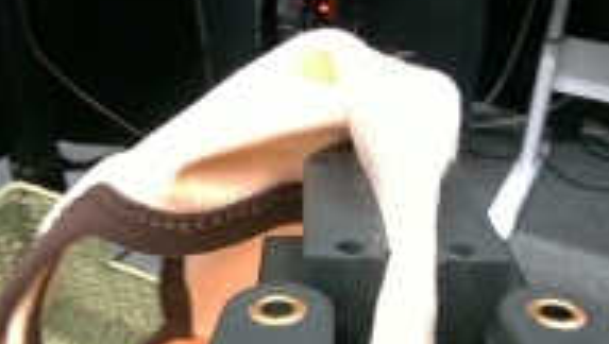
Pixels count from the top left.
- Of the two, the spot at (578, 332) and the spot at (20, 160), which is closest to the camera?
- the spot at (578, 332)
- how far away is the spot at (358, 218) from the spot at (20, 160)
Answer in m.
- 1.73 m
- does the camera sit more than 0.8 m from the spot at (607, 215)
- yes
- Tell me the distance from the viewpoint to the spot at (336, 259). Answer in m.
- 0.08 m
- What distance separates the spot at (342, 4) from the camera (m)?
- 2.05 m
